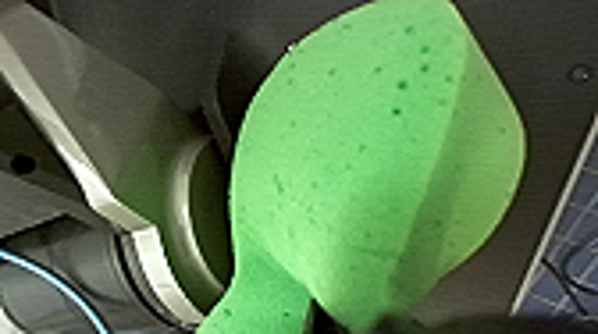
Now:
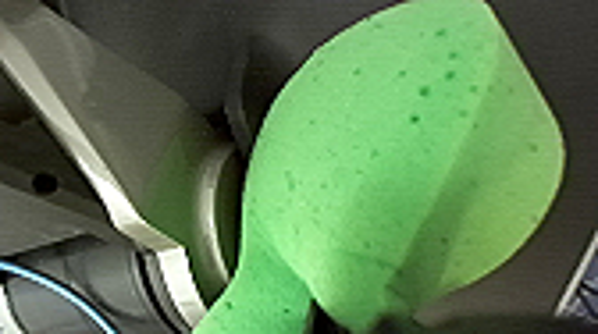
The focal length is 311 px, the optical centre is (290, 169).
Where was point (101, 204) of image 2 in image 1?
[76, 183]
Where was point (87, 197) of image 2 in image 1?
[61, 175]
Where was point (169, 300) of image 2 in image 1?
[142, 279]
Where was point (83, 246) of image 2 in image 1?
[65, 230]
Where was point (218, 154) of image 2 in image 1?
[194, 144]
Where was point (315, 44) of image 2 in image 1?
[287, 44]
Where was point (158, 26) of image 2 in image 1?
[141, 25]
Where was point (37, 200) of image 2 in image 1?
[15, 179]
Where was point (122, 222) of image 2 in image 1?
[97, 203]
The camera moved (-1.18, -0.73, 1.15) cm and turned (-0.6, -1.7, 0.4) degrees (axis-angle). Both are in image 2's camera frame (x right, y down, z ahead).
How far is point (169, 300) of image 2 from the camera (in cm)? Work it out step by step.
Match in image 1: (142, 279)
Lens distortion: small
Corrected for the turn = (142, 279) rotated by (0.6, 1.7, -0.4) degrees = (154, 275)
Disparity in y = 275 - 300 = -25 px
Pixels from centre = 275 - 169 = 106 px
Depth = (focal length × move down - pixels from centre × move ahead) / disparity = (311 × (-0.73) - 106 × 1.15) / (-25) = (-227.03 - 121.9) / (-25) = -348.93 / (-25) = 14.0 cm
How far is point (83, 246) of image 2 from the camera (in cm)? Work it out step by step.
Match in image 1: (65, 230)
Lens distortion: small
Corrected for the turn = (65, 230) rotated by (0.6, 1.7, -0.4) degrees = (80, 227)
Disparity in y = 227 - 246 = -19 px
Pixels from centre = 227 - 169 = 58 px
Depth = (focal length × move down - pixels from centre × move ahead) / disparity = (311 × (-0.73) - 58 × 1.15) / (-19) = (-227.03 - 66.7) / (-19) = -293.73 / (-19) = 15.5 cm
